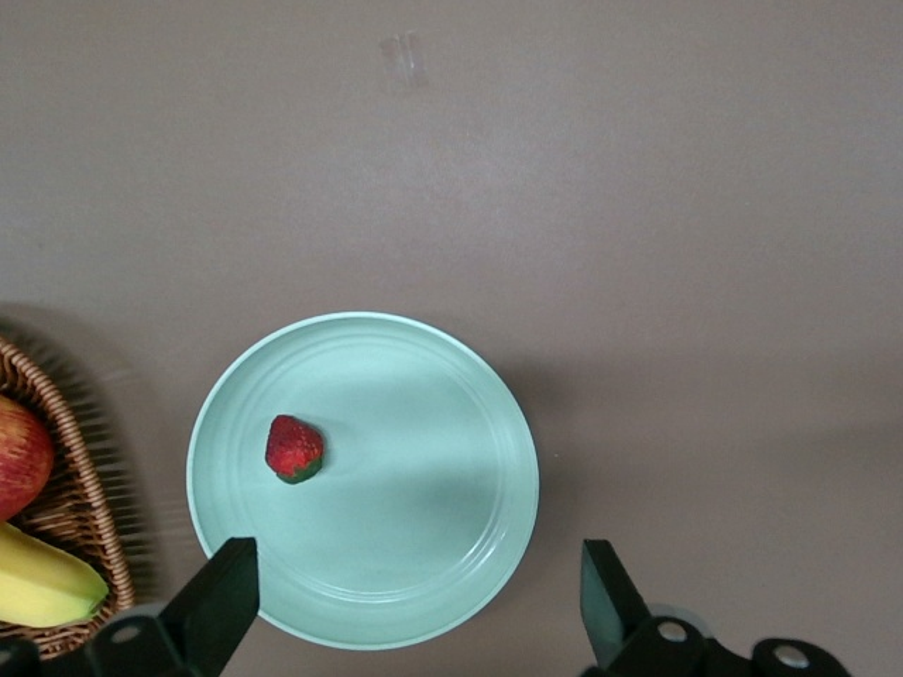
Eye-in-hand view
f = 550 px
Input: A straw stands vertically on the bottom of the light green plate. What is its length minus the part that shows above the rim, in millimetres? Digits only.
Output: 21
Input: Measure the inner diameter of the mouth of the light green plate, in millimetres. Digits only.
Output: 190
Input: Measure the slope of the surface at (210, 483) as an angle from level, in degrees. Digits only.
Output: 46
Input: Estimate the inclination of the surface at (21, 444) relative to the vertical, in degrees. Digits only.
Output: 11
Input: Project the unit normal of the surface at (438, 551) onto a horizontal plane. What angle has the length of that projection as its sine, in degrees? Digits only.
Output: 4
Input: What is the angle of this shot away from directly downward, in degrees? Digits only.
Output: 6
